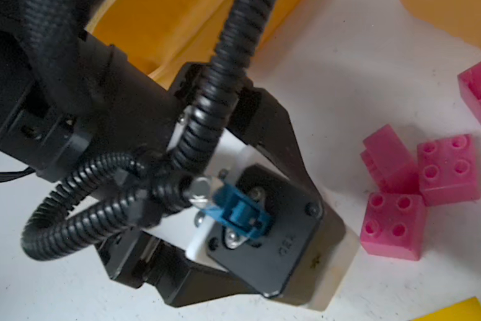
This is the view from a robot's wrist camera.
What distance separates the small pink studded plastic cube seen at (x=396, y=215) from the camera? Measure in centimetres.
24.2

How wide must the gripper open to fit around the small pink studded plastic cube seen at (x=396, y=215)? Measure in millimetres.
34

